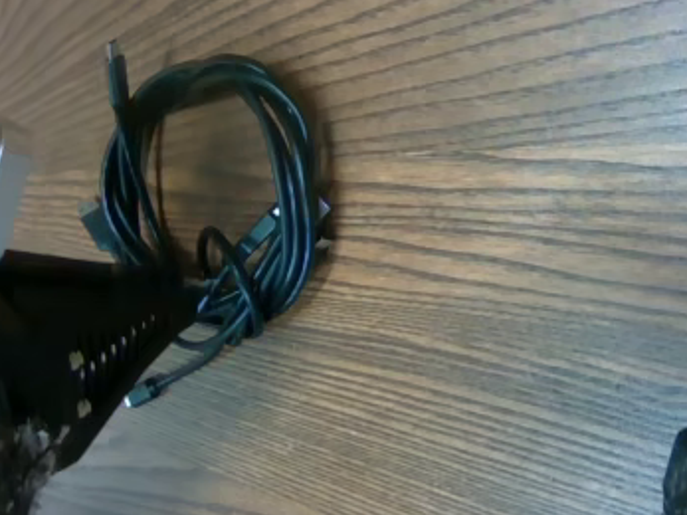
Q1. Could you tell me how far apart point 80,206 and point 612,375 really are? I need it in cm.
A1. I get 31.6cm.

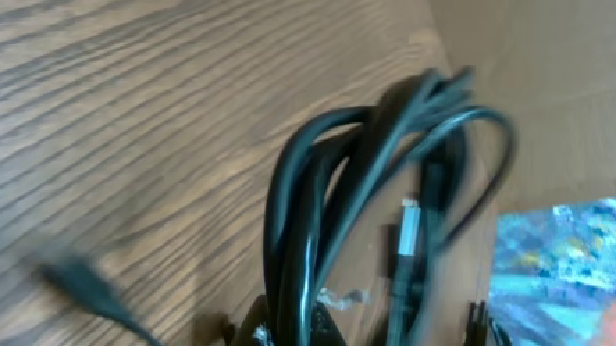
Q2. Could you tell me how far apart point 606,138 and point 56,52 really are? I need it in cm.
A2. I get 94.1cm.

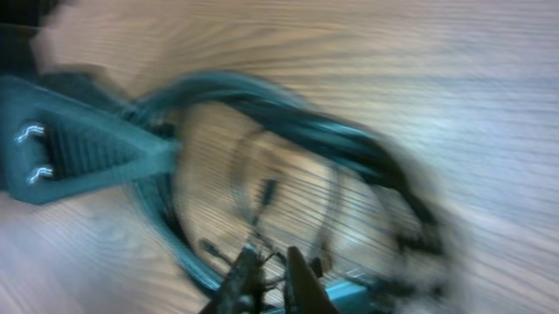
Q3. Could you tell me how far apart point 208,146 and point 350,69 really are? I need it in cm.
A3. I get 16.9cm.

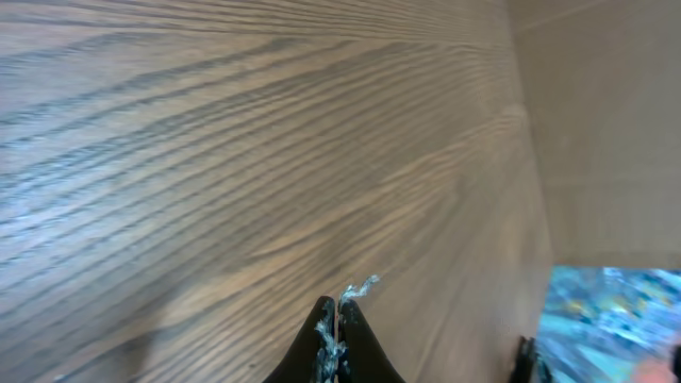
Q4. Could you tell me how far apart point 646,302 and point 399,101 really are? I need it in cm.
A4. I get 90.9cm.

